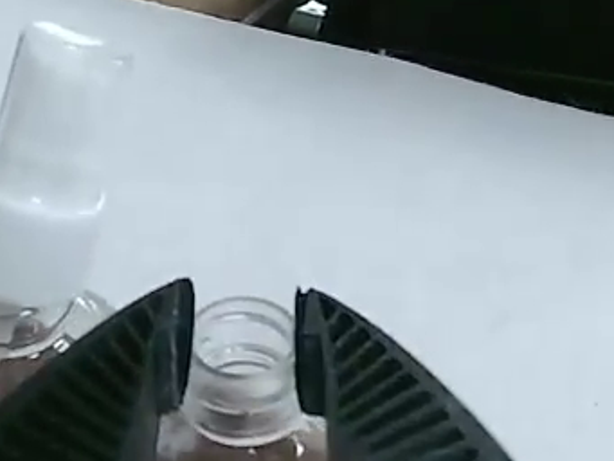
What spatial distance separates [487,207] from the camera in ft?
1.08

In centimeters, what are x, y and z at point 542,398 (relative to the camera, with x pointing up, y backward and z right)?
(-5.2, -26.2, 7.2)

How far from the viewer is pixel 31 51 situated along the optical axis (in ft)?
0.38

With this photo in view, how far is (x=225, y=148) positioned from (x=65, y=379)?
10.08 inches

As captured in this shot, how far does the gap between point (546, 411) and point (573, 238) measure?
84 millimetres

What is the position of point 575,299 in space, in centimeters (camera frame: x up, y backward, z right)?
(-2.4, -29.5, 9.3)

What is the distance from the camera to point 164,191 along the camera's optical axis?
0.33 meters

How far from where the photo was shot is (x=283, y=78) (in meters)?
0.40

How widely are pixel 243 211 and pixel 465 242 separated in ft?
0.28

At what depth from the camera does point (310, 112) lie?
1.241ft

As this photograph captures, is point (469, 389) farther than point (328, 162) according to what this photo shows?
No

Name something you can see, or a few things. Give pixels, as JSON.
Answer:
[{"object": "uncapped bottle", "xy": [240, 377]}]

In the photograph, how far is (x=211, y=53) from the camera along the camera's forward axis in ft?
1.38

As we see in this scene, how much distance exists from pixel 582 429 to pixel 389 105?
180 millimetres

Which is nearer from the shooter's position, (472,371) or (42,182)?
(42,182)

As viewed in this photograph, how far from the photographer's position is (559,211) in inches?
12.99

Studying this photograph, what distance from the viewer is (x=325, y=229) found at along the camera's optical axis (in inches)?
12.52
